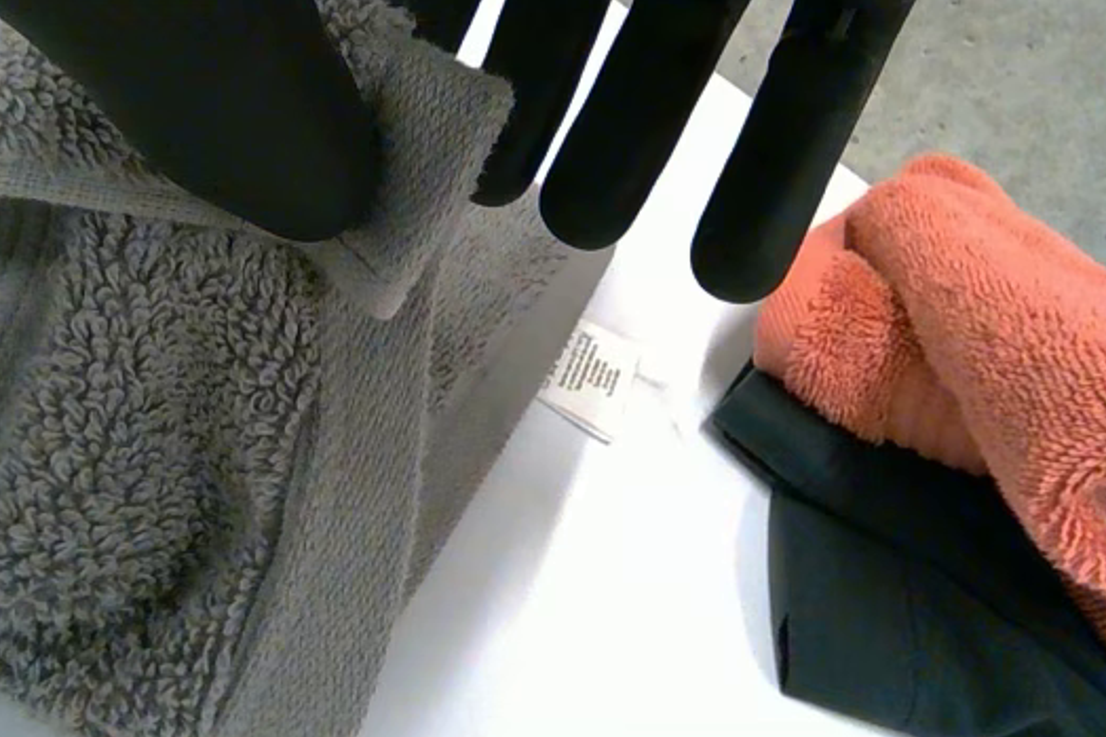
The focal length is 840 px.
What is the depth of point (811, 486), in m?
0.242
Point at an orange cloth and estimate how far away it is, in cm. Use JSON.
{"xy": [936, 322], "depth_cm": 20.6}
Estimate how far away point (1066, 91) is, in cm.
53.0
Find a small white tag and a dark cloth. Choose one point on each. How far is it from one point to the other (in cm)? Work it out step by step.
Small white tag: at (587, 385), depth ≈ 25.1 cm
Dark cloth: at (925, 626), depth ≈ 21.2 cm
Gap across the image ≈ 10.0 cm
Depth gap = 25.1 − 21.2 = 3.9 cm
Total distance = √(gap across the image² + depth gap²) = √(10.0² + 3.9²) = 10.7 cm
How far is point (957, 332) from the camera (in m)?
0.196
